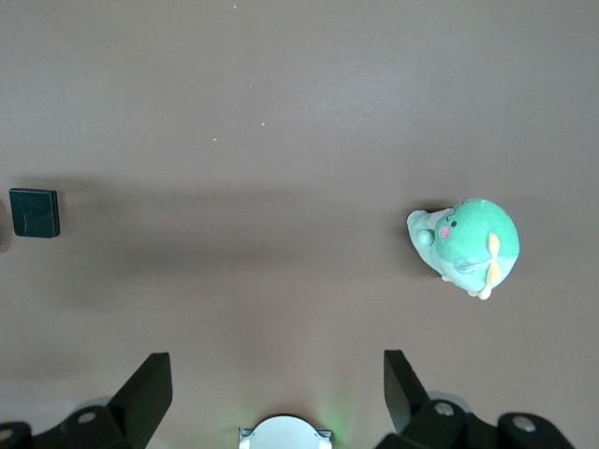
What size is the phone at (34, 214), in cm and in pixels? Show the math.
True size ≈ 8.5 cm
Endpoints: (34, 189), (34, 237)
Apparent size = 237 - 189 = 48 px
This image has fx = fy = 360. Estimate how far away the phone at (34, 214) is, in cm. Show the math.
Depth = focal length · true size / apparent size = 360 · 8.5 / 48 = 63.8 cm
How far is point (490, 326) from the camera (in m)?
0.667
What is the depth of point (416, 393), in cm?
11.5
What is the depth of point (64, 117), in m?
0.598
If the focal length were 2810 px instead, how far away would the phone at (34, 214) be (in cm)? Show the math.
Depth = focal length · true size / apparent size = 2810 · 8.5 / 48 = 497.6 cm
